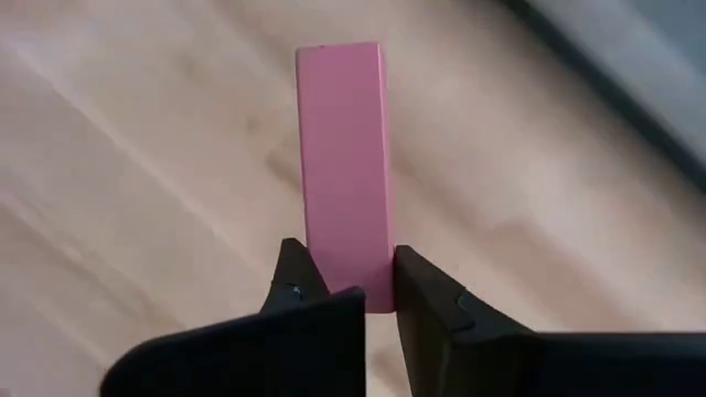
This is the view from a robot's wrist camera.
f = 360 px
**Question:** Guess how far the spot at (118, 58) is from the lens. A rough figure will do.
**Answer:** 17 cm

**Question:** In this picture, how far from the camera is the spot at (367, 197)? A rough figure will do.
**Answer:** 10 cm

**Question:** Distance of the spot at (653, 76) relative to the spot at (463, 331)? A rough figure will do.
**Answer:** 19 cm

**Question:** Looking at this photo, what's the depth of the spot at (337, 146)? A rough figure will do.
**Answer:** 9 cm

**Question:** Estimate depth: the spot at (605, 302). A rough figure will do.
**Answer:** 19 cm

